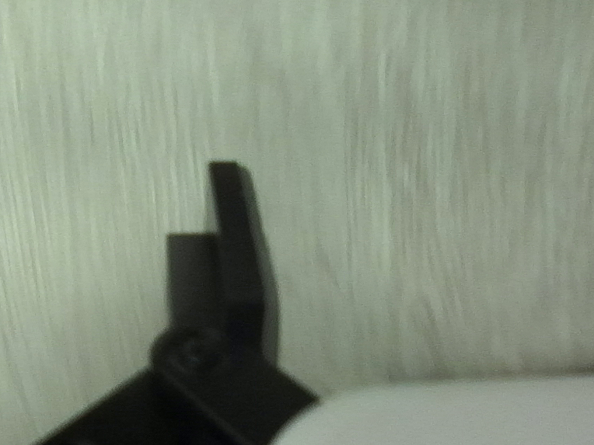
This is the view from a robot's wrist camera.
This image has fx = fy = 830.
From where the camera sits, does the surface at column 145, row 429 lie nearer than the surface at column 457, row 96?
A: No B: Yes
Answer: B
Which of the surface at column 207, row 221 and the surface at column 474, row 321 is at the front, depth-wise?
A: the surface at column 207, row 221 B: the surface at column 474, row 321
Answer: A
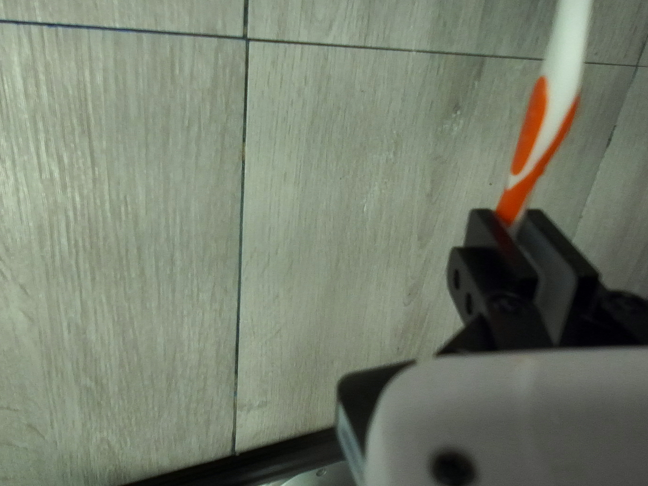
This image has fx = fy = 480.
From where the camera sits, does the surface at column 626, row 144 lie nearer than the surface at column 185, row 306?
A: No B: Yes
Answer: A
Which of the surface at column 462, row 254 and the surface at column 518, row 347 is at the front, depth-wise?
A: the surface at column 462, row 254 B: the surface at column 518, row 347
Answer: B
